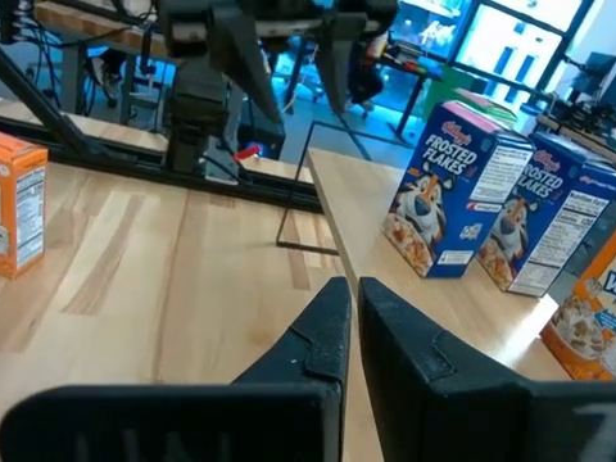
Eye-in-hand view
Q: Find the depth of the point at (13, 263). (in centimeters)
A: 39.1 cm
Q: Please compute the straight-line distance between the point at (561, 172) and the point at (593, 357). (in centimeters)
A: 13.6 cm
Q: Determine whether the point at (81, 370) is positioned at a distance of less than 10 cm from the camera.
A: no
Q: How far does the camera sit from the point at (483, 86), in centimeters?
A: 460.4 cm
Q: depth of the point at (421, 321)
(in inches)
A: 3.1 in
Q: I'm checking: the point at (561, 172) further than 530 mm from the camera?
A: no
